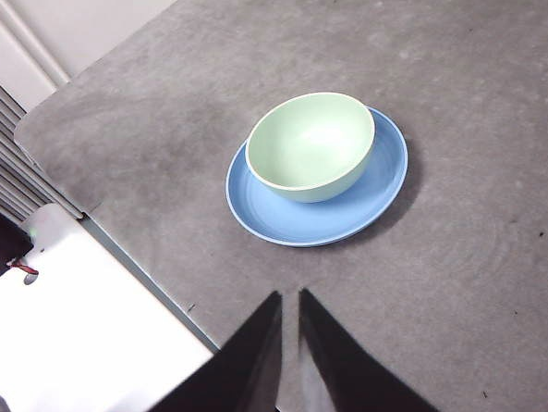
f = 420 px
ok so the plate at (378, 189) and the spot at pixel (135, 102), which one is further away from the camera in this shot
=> the spot at pixel (135, 102)
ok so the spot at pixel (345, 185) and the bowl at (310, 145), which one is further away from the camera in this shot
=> the bowl at (310, 145)
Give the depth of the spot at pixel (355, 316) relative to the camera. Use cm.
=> 36.1 cm
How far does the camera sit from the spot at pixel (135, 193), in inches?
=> 21.2 in
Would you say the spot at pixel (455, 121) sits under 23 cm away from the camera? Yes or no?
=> no
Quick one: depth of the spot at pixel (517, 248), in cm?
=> 35.4 cm
